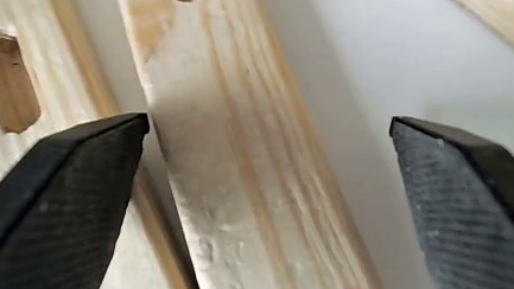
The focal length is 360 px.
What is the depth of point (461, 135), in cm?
7.5
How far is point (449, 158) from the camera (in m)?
0.070
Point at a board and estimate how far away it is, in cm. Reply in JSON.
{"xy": [286, 276], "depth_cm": 8.4}
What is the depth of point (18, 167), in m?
0.063
